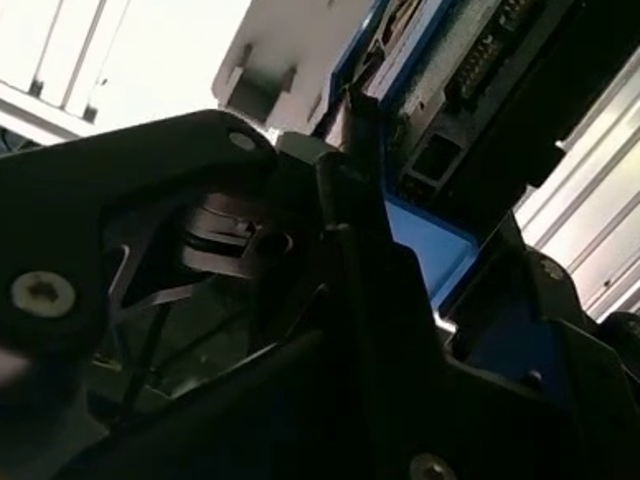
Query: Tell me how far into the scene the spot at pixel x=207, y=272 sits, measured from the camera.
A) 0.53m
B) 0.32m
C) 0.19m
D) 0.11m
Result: D
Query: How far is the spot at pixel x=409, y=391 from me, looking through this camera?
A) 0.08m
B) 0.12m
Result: A
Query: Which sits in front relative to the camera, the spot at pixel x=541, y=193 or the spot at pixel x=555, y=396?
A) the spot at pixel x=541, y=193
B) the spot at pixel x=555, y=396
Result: B
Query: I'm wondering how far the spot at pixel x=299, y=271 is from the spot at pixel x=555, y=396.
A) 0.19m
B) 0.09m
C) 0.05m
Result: C
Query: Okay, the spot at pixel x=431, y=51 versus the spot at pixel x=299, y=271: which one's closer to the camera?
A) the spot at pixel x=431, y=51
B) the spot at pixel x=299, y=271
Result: B
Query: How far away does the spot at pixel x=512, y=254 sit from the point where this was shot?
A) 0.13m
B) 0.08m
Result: A
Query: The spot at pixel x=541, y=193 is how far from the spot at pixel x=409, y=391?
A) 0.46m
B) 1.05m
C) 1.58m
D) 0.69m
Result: A
